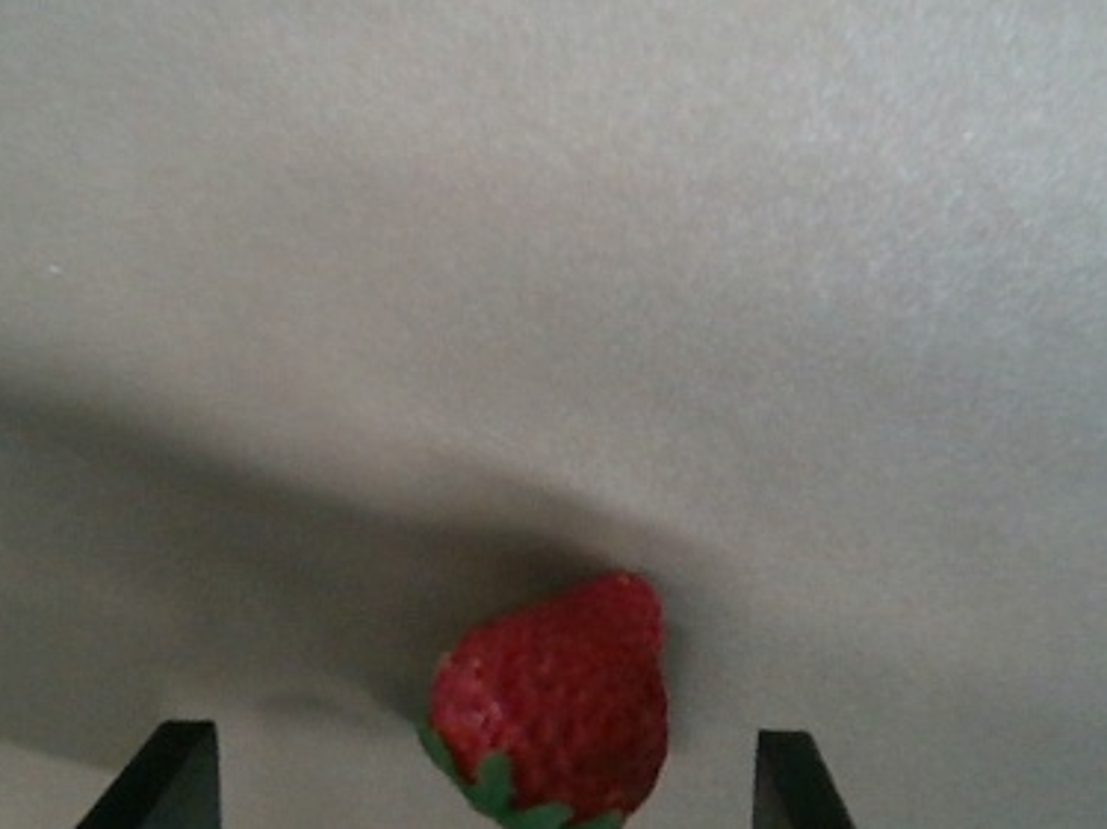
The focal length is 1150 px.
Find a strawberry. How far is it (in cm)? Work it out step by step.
Location: (544, 730)
Edges: (443, 770), (663, 684)
Size in the image = sqrt((663 - 443)**2 + (770 - 684)**2) = 236 px
Actual size ~ 3.0 cm
Distance = focal length * actual size / size in the image = 1150 * 3.0 / 236 = 14.6 cm
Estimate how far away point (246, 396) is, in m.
0.15
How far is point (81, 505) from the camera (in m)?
0.15
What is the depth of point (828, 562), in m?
0.16
